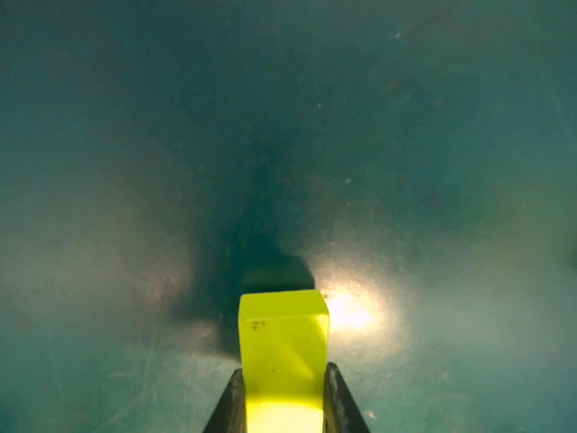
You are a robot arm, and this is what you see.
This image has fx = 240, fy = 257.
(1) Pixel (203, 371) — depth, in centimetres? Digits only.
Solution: 9.6
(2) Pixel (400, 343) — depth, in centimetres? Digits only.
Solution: 10.2
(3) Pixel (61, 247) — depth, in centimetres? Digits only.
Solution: 7.8
